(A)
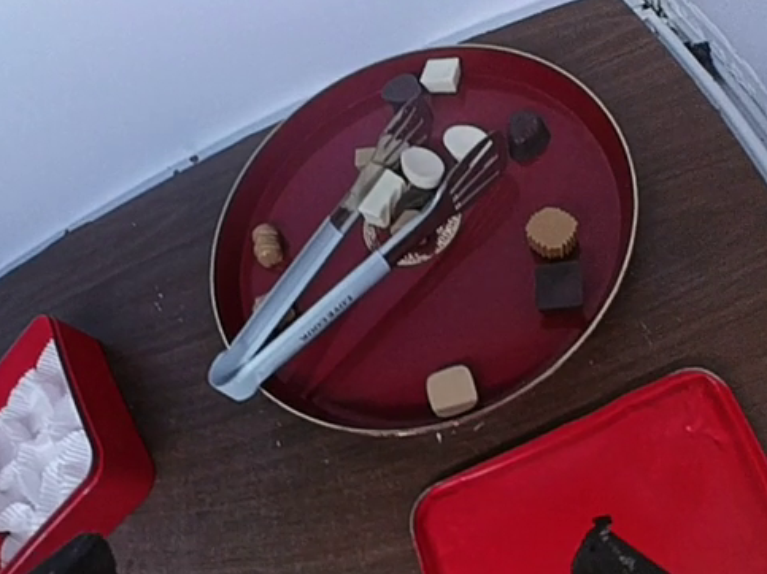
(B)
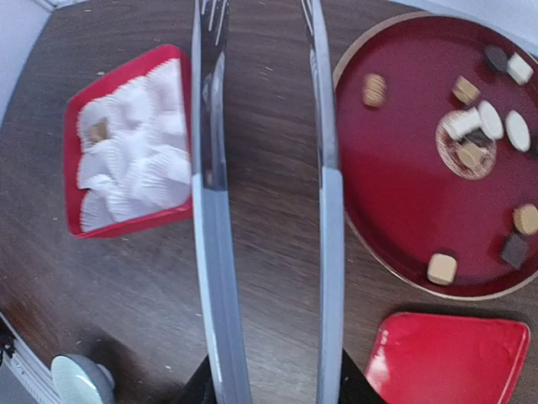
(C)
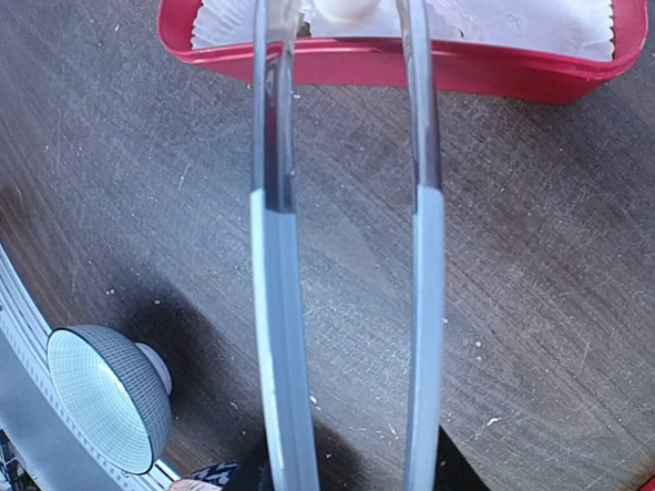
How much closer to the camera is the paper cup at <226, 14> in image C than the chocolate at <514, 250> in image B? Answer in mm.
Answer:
43 mm
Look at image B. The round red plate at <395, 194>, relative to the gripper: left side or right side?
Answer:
right
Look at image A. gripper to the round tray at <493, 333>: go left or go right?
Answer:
right
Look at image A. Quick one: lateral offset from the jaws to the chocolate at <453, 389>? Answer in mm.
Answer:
64 mm to the right
